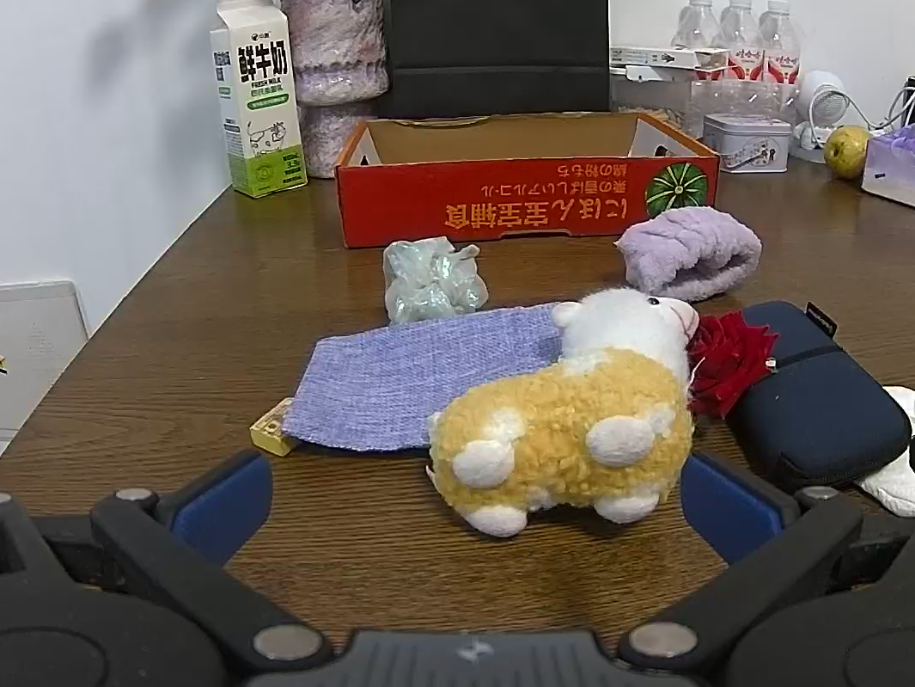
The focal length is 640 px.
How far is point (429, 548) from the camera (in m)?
0.242
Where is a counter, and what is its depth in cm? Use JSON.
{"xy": [866, 273], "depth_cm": 46.7}
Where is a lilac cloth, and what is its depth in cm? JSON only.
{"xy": [411, 377], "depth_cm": 33.2}
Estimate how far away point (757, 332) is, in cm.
28.6
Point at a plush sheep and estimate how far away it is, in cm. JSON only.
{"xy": [567, 420], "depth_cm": 22.5}
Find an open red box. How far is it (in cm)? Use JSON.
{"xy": [523, 197], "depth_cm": 51.9}
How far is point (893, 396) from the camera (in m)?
0.283
